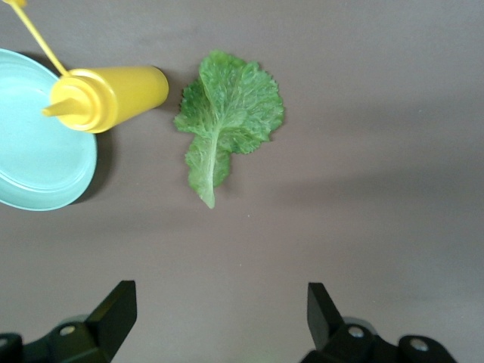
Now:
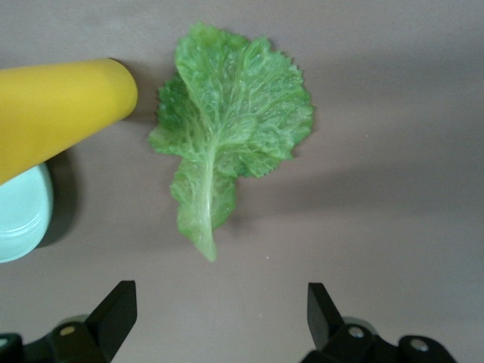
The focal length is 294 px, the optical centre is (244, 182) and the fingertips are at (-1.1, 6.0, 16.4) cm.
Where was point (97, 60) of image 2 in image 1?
[144, 66]
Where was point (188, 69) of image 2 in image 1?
[207, 77]
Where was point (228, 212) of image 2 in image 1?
[223, 177]
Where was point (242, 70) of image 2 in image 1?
[240, 80]
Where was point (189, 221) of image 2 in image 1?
[197, 178]
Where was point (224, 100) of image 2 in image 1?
[227, 98]
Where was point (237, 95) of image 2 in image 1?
[235, 96]
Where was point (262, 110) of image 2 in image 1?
[251, 106]
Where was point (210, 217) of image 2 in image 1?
[212, 177]
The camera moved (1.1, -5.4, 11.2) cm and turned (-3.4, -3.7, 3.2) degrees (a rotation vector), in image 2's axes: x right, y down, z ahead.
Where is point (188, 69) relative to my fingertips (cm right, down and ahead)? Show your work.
In image 1: (207, 77)
Lens distortion: small
With the camera's turn undone = (207, 77) rotated by (3.4, 3.7, -3.2) degrees = (219, 59)
Shift in x = 219 − 188 = 31 px
Pixels from centre = 219 − 244 = -25 px
Depth = (focal length × move right − pixels from centre × move ahead) ÷ shift = (294 × 1.1 − (-25) × 11.2) ÷ 31 = (323.4 − (-280)) ÷ 31 = 603.4 ÷ 31 = 19.5 cm
Right of the camera = (x − centre x) × depth ÷ focal length = (188 − 244) × 19.5 ÷ 294 = -3.7 cm
Down from the camera = (y − centre y) × depth ÷ focal length = (69 − 182) × 19.5 ÷ 294 = -7.5 cm
From the fingertips = (right, down, depth) − fingertips = (-3.7, -7.5, 19.5) − (-1.1, 6.0, 16.4) = (-2.6, -13.5, 3.1) cm
If I closed now, would that point be between the fingertips? no
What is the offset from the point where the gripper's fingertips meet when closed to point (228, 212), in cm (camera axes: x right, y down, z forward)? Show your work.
In image 1: (223, 177)
Lens distortion: small
With the camera's turn undone = (223, 177) rotated by (3.4, 3.7, -3.2) degrees = (241, 160)
Shift in y = 160 − 212 = -52 px
Pixels from centre = 160 − 182 = -22 px
Depth = (focal length × move down − pixels from centre × move ahead) ÷ shift = (294 × (-5.4) − (-22) × 11.2) ÷ (-52) = (-1587.6 − (-246.4)) ÷ (-52) = -1341.2 ÷ (-52) = 25.8 cm
Right of the camera = (x − centre x) × depth ÷ focal length = (228 − 244) × 25.8 ÷ 294 = -1.4 cm
Down from the camera = (y − centre y) × depth ÷ focal length = (212 − 182) × 25.8 ÷ 294 = 2.6 cm
From the fingertips = (right, down, depth) − fingertips = (-1.4, 2.6, 25.8) − (-1.1, 6.0, 16.4) = (-0.3, -3.4, 9.4) cm
If I closed now, would that point be between the fingertips? no
